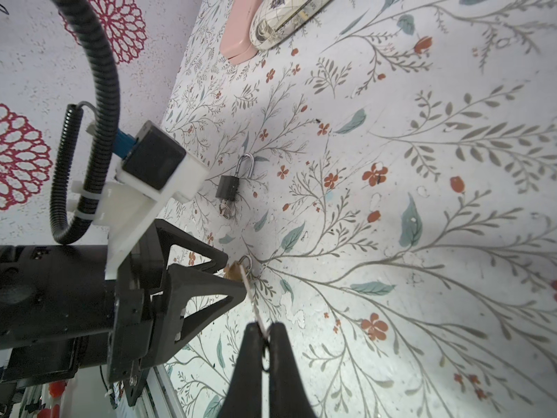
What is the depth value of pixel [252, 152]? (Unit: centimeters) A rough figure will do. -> ~28 cm.
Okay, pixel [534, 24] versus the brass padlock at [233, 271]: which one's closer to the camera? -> Pixel [534, 24].
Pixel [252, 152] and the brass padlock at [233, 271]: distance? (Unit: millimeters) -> ~132 mm.
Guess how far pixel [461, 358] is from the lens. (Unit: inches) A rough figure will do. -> ~5 in.
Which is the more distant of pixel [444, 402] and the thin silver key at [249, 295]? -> The thin silver key at [249, 295].
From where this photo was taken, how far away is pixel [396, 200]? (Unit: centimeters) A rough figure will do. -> ~16 cm.
